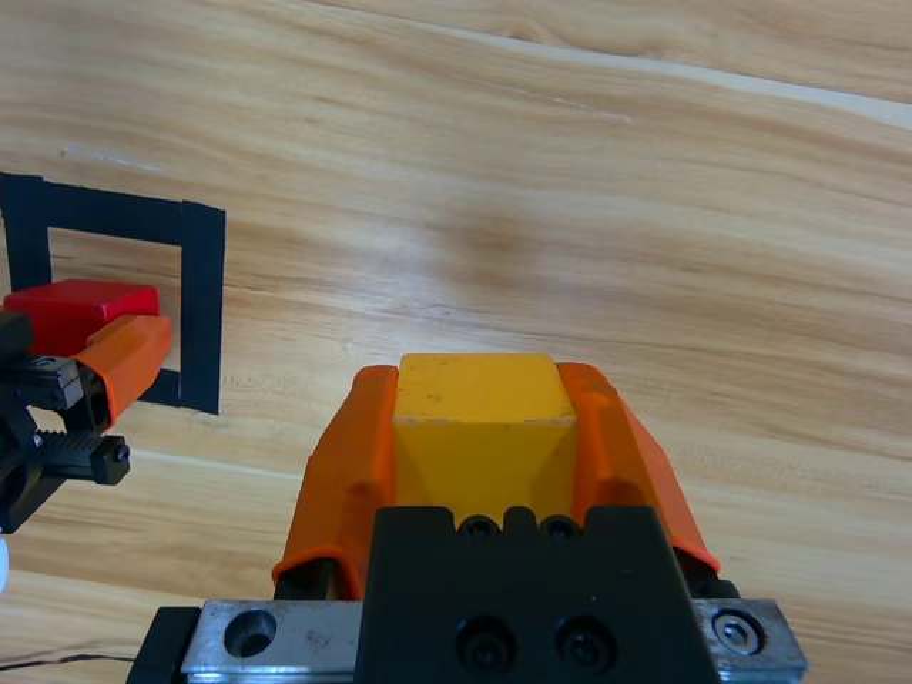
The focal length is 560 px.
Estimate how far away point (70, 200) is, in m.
0.25
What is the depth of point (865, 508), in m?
0.29
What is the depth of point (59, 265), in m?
0.26
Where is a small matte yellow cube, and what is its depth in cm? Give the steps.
Pixel: (482, 421)
Edge pixels: (395, 440), (575, 437)
Size in pixels = sqrt((575 - 395)^2 + (440 - 437)^2) = 180 px
Real size ≈ 3.8 cm
Depth = focal length * real size / size in pixels = 560 * 3.8 / 180 = 11.8 cm
